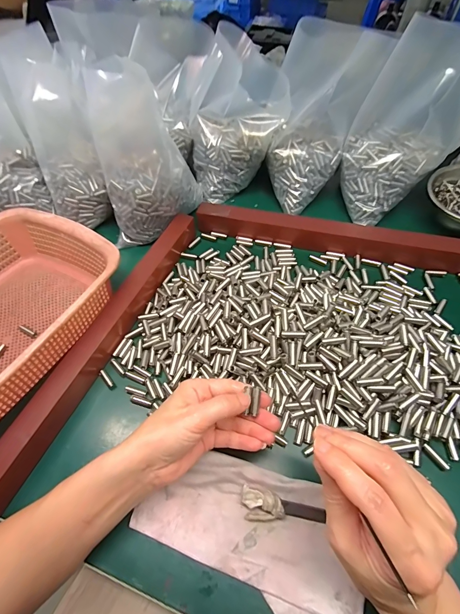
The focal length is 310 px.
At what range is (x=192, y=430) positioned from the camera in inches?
9.67

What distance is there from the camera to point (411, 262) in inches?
16.87

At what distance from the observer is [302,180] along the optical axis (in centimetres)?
47.0

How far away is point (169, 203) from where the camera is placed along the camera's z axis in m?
0.432

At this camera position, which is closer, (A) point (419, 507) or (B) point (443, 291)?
(A) point (419, 507)

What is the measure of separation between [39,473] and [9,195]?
1.258 feet

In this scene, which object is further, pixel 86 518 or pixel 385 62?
pixel 385 62

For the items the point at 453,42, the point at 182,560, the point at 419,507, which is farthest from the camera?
the point at 453,42

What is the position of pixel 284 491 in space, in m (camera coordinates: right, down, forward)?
(0.048, 0.164, 0.285)

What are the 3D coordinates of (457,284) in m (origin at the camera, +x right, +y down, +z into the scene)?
(0.290, -0.029, 0.418)

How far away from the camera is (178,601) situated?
9.76 inches

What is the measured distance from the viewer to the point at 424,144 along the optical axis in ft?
1.471

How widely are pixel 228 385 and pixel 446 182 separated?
44.6 cm

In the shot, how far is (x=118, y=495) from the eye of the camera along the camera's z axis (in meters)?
0.240

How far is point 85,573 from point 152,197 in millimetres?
472

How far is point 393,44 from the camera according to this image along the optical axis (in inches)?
13.96

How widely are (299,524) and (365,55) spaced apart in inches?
19.38

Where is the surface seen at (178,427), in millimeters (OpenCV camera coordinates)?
(-41, 93, 243)

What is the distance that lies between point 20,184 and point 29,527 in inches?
17.29

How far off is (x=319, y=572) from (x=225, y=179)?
489mm

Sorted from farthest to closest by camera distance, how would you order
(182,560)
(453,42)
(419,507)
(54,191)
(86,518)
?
(54,191), (453,42), (182,560), (86,518), (419,507)

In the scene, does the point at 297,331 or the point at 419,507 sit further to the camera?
the point at 297,331

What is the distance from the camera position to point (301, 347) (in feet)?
1.115
